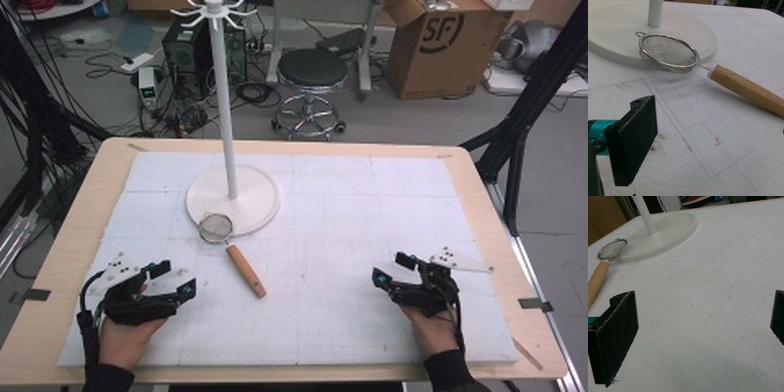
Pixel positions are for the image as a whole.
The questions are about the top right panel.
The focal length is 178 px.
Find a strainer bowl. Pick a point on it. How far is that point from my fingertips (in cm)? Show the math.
Where the fingertips would meet: pixel (719, 109), depth ≈ 11.4 cm
Strainer bowl: pixel (667, 52), depth ≈ 22.2 cm
Forward = object depth - fingertip depth = 22.2 - 11.4 = 10.8 cm
Right of the fingertips ≈ -5.5 cm
Down from the fingertips ≈ -6.4 cm
Distance = sqrt(forward^2 + right^2 + down^2) = sqrt(10.8^2 + (-5.5)^2 + (-6.4)^2) = 13.7 cm
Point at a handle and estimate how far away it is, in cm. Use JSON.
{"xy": [750, 89], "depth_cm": 20.1}
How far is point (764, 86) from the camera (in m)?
0.250
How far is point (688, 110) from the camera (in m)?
0.179
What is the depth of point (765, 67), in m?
0.298
